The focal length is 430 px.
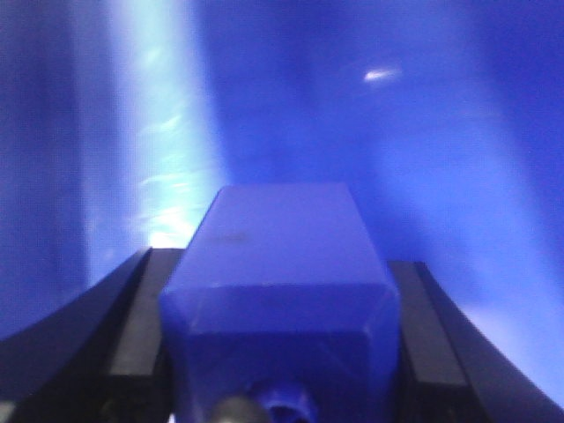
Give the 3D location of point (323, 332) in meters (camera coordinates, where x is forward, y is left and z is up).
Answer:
(0.071, -0.008, -0.023)

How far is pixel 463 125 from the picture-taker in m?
0.299

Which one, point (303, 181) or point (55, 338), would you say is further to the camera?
point (303, 181)

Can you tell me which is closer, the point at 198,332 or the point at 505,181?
the point at 198,332

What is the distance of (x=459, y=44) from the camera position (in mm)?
316

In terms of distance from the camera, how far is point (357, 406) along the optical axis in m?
0.075

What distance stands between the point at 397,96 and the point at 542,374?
0.194 meters

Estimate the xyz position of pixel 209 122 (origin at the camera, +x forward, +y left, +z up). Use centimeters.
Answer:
(29.9, 4.3, 4.8)

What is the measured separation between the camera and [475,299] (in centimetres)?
26.8

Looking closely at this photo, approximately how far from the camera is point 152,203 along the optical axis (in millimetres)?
282

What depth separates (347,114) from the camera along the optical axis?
0.987 ft

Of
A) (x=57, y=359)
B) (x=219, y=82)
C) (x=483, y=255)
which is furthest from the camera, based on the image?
(x=219, y=82)

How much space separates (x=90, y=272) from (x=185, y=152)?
0.096 m

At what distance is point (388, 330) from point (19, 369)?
2.22 inches

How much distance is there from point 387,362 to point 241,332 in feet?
0.085

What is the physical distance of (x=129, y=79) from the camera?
30.7cm

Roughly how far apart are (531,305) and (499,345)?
1.30 inches

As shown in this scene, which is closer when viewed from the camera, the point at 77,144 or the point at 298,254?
the point at 298,254

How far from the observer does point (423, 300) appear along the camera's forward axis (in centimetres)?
9.0

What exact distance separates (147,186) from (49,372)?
0.232 meters

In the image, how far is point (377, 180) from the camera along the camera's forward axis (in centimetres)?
28.8

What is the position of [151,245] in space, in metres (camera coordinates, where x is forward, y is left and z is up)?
(0.263, 0.073, -0.032)

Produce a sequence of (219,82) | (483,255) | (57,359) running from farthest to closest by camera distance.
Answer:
(219,82) > (483,255) > (57,359)
